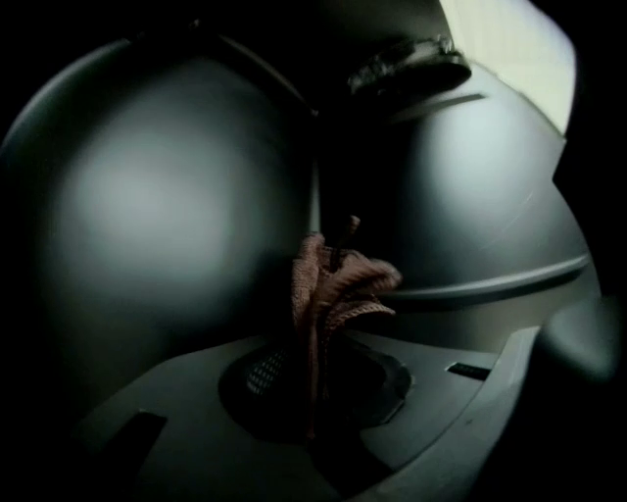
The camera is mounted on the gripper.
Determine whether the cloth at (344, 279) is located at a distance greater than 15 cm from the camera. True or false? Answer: false
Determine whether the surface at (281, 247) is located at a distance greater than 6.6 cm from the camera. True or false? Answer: true
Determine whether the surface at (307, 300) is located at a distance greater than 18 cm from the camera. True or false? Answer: false
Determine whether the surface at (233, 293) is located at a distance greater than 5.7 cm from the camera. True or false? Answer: true
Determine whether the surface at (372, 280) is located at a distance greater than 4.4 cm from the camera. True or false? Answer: true
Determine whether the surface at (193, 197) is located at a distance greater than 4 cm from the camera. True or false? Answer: true
